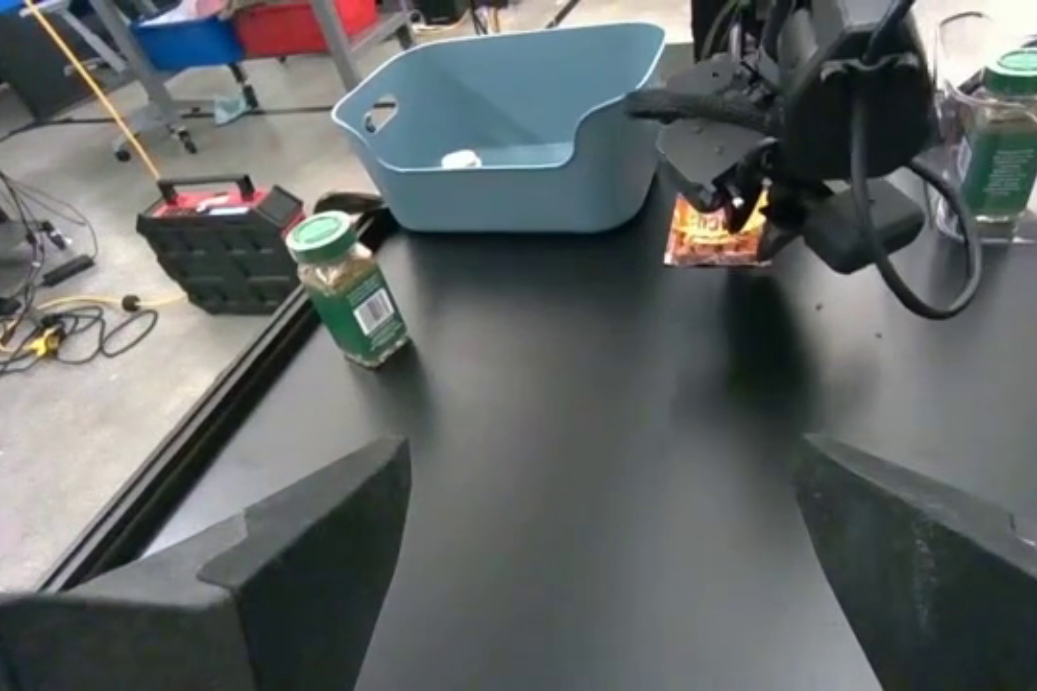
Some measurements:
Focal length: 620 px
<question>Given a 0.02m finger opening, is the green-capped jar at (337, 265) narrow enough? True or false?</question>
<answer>False.</answer>
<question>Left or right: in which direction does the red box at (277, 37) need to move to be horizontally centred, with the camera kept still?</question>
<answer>Right.</answer>
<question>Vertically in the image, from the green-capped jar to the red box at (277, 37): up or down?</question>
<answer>Up.</answer>
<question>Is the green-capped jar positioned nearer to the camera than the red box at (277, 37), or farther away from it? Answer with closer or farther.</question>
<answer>Closer.</answer>
